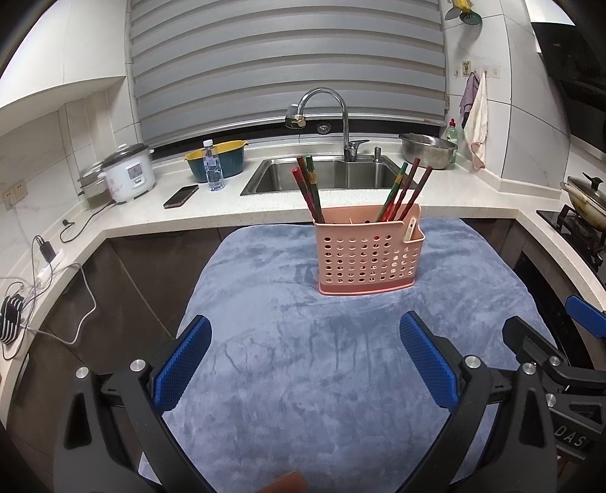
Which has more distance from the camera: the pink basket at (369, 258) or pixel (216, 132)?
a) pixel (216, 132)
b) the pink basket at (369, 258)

a

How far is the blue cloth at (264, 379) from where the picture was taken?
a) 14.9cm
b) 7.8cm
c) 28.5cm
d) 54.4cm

c

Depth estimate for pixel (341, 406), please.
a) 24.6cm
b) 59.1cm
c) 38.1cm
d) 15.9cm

a

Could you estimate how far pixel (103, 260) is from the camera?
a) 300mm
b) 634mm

b

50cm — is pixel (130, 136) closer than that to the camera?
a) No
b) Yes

a

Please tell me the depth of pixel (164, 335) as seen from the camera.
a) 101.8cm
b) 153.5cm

a

